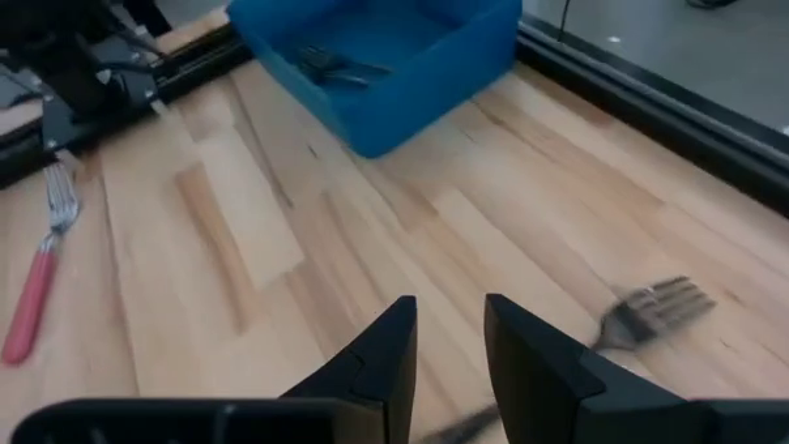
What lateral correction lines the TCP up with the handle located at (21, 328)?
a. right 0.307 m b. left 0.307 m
b

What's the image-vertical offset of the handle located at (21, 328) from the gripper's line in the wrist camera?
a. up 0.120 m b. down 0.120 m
b

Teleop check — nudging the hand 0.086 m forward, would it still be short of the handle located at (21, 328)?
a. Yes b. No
a

